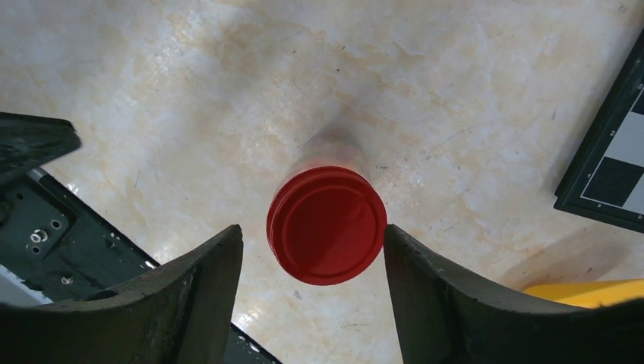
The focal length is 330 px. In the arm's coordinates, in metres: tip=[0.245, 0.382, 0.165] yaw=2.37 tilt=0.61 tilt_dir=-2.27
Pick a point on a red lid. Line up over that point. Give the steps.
Red lid: pixel (327, 224)
Where the gripper would land: (315, 216)
Offset right in the picture ~ 0.006 m
Offset up in the picture ~ -0.005 m
Picture right, in the arm's axes = (cos(yaw), sin(yaw)) = (cos(2.37), sin(2.37)) = (-0.717, 0.697)
Picture up, in the arm's axes = (-sin(yaw), cos(yaw)) = (-0.697, -0.717)
Move = offset right * picture right + offset up * picture up = 0.006 * (-0.717, 0.697) + (-0.005) * (-0.697, -0.717) = (-0.001, 0.008) m
Target = tip + move = (0.245, 0.382) + (-0.001, 0.008) = (0.244, 0.390) m
Distance to move = sqrt((-0.001)**2 + 0.008**2) = 0.008 m
Lined up to begin with (within 0.02 m)? 0.008 < 0.02, so yes
